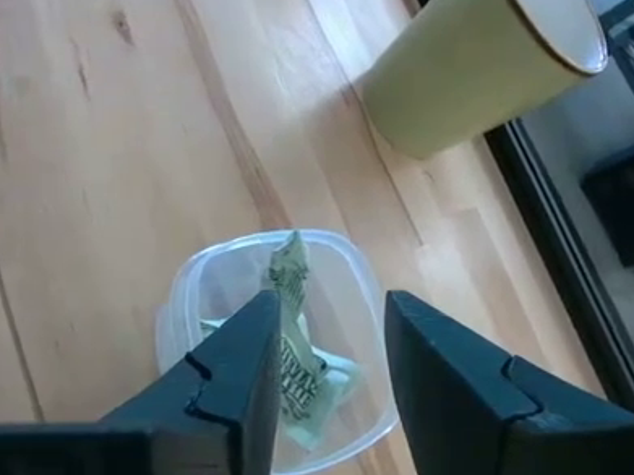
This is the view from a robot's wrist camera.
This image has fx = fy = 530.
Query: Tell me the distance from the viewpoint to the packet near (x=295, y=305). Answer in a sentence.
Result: It's about 7.8 inches away.
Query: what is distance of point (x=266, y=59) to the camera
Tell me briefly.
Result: Roughly 12.3 inches.
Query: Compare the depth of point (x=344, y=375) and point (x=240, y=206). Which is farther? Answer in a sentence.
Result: Point (x=240, y=206) is deeper.
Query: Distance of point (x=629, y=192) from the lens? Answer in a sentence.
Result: It's about 94.7 inches away.
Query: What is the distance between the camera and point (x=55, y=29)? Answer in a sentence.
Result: It's roughly 9.3 inches from the lens.
